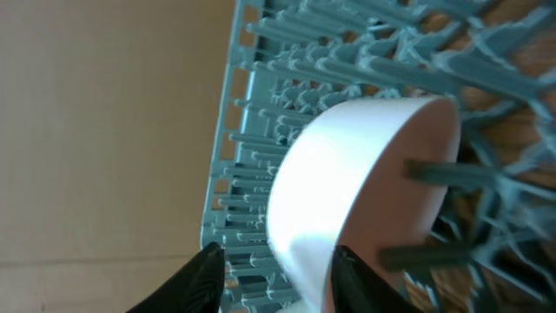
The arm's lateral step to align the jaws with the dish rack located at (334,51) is 61 mm right.
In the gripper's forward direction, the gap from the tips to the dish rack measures 252 mm.
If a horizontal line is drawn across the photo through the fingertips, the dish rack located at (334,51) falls above it.
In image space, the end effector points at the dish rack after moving up.
